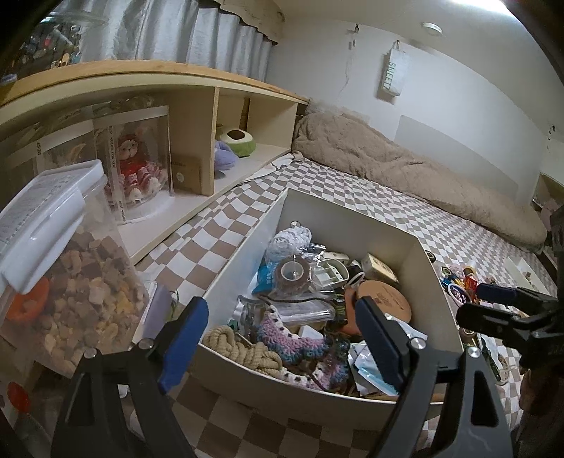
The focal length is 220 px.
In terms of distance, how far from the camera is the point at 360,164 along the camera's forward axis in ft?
3.109

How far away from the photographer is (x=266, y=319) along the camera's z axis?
219mm

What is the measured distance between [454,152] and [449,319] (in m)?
1.395

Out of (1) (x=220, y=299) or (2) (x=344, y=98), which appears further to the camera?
(2) (x=344, y=98)

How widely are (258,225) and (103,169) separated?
29.9 centimetres

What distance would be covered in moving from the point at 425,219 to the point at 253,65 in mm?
1143

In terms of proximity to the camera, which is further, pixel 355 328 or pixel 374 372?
pixel 355 328

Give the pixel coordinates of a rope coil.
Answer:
[243, 349]

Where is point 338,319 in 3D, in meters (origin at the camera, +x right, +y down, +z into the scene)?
(0.070, 0.092, 0.241)

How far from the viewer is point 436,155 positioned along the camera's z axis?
1039 mm

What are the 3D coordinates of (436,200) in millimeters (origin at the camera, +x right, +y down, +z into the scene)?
(817, -216, 900)

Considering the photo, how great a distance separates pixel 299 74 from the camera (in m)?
1.050

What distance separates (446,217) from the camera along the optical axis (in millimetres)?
841

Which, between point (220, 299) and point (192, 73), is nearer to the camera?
point (220, 299)

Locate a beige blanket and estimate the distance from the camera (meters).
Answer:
[405,169], 0.940 meters

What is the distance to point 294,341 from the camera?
0.668 ft

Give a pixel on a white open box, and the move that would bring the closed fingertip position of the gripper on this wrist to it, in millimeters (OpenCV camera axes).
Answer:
(437, 292), offset (218, 36, 104)

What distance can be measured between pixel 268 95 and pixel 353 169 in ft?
1.830

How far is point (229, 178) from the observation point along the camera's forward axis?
57.8 centimetres

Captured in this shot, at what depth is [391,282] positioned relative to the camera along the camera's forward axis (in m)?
0.343
